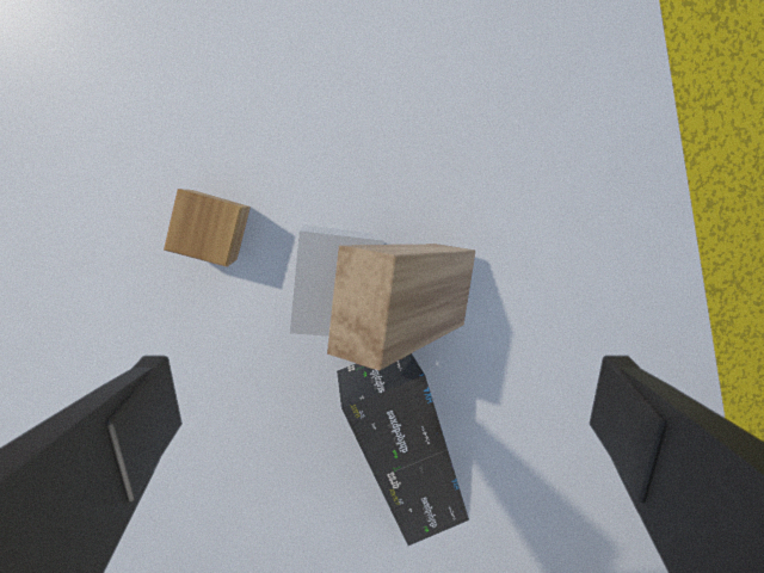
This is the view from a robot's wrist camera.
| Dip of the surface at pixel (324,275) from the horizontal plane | 0° |
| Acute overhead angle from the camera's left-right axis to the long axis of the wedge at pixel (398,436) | 70° |
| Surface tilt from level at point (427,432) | 21° |
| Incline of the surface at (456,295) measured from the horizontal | 53° |
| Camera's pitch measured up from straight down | 13° |
